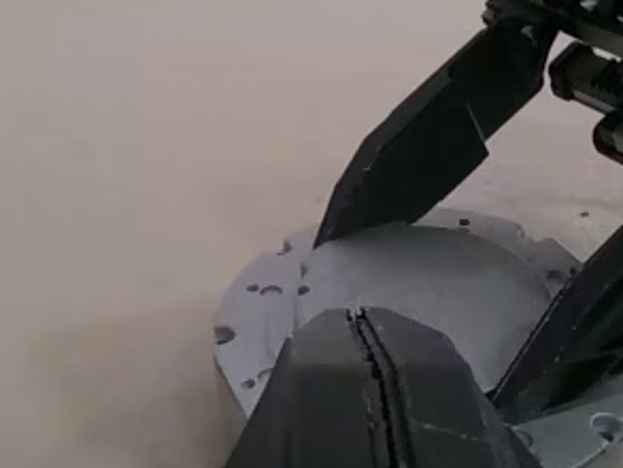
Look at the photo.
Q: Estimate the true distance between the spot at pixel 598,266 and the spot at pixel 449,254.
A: 4.7 centimeters.
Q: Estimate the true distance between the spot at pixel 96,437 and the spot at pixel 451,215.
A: 10.0 centimeters.
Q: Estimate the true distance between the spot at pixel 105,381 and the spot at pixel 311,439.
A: 14.5 centimeters.
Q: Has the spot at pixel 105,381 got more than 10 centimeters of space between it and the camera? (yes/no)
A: Yes.
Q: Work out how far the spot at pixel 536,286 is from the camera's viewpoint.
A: 18.1 centimeters.
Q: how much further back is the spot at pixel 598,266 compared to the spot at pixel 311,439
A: 8.2 centimeters.
